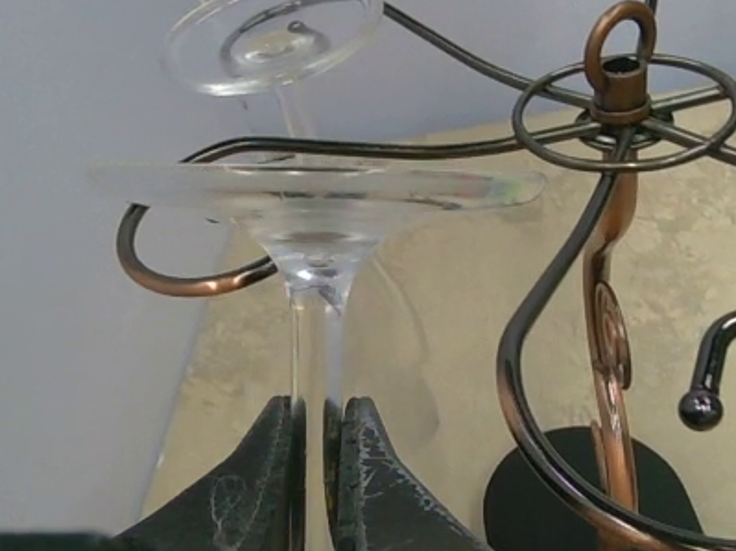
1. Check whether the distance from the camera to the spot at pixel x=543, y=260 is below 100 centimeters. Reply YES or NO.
YES
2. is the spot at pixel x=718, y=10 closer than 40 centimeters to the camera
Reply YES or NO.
NO
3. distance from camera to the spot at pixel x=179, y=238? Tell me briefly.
Estimated at 66.6 centimeters.
